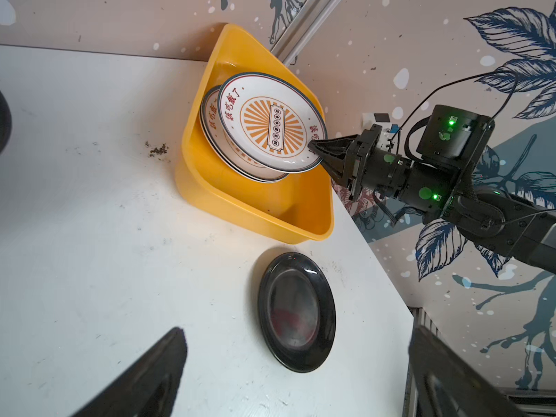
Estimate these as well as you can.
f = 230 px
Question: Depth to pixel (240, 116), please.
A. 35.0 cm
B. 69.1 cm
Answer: A

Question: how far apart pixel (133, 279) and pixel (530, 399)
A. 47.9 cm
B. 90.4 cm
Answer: B

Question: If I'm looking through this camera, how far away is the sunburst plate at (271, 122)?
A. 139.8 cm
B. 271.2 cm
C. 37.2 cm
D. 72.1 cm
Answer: C

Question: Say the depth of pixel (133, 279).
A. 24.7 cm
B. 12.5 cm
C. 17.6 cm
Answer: A

